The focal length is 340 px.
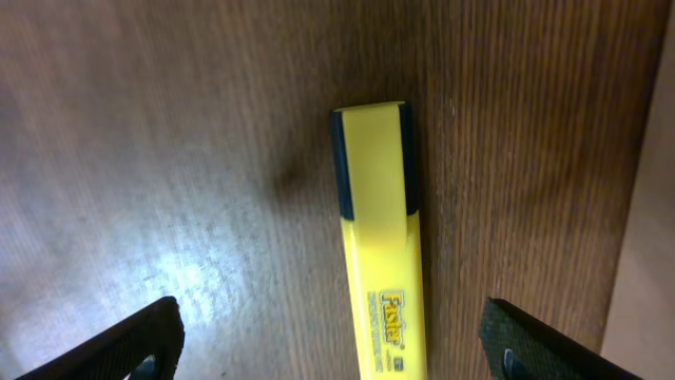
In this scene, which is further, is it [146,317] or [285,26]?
[285,26]

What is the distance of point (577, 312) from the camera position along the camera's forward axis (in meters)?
0.131

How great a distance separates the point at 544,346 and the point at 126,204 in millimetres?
136

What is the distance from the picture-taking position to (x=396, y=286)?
0.114 meters

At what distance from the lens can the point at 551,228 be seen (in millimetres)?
120

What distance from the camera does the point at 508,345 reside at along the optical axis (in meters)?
0.081

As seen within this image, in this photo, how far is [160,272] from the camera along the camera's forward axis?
136 millimetres

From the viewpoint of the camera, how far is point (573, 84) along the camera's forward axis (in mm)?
105

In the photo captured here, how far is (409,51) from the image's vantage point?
10.4cm

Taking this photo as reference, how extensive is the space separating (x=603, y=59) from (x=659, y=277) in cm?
6.9

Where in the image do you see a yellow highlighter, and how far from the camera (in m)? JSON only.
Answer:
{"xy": [382, 253], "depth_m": 0.110}

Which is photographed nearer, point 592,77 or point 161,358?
point 161,358

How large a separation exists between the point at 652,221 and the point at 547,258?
32 millimetres

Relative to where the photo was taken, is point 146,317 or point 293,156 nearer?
point 146,317

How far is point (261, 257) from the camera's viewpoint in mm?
131

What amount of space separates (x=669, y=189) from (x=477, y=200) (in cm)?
5.3

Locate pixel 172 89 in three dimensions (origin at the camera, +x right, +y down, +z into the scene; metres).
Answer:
(-0.053, -0.033, 0.112)

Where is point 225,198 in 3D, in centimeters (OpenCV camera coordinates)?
(-4.0, 0.4, 12.4)
